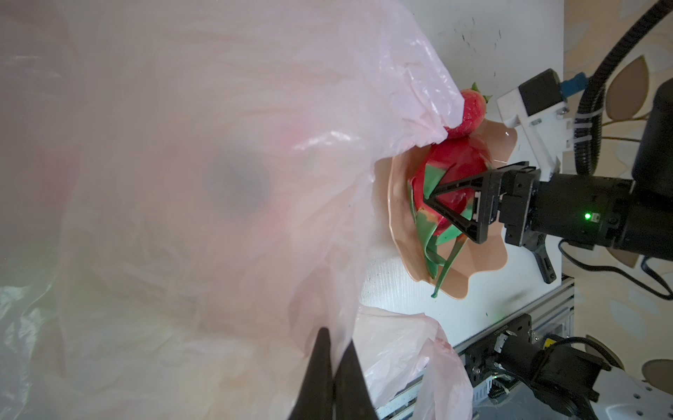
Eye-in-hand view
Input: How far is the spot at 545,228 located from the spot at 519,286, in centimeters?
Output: Approximately 33.0 centimeters.
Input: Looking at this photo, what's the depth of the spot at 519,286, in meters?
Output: 0.482 meters, roughly.
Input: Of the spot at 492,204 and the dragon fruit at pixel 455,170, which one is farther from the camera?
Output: Probably the dragon fruit at pixel 455,170.
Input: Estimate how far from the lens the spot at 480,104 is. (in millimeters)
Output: Estimated at 275 millimeters.
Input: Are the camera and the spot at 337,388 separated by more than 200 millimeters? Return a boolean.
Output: false
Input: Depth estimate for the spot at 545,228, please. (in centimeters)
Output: It's about 23.2 centimeters away.
